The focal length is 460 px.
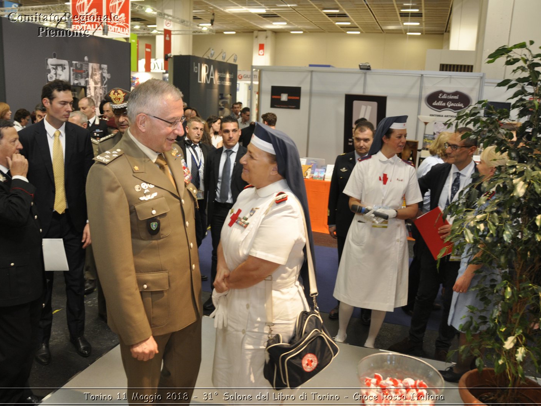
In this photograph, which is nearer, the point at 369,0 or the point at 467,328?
the point at 467,328

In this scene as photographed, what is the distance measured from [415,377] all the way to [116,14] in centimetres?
887

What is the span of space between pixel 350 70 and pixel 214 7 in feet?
35.8

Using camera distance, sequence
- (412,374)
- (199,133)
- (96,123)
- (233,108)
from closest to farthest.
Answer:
(412,374) < (199,133) < (96,123) < (233,108)

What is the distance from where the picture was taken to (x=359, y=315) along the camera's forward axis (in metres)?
4.37

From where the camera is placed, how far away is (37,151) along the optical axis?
308 centimetres

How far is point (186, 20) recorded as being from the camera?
15223mm

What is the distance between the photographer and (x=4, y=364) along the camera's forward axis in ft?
7.91

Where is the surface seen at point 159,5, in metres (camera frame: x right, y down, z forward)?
(-3.87, -6.88, 16.01)

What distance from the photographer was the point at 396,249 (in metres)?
3.38

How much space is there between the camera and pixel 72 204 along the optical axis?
3.21 metres

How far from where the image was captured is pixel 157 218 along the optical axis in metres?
1.93

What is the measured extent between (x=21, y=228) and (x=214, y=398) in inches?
58.9

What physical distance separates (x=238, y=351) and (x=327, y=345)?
1.35 ft

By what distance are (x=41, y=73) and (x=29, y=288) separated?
23.4 ft

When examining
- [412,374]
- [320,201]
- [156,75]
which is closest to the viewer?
[412,374]

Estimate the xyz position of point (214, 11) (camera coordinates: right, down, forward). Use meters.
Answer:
(-2.23, -7.58, 18.19)

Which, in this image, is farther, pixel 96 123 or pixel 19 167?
pixel 96 123

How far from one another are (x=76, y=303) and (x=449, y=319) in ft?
8.56

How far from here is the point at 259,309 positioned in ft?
6.73

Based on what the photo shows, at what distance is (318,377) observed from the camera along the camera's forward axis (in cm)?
313

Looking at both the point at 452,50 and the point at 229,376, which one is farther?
the point at 452,50

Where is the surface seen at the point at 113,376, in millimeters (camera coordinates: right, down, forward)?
(-1036, 1147, 3022)
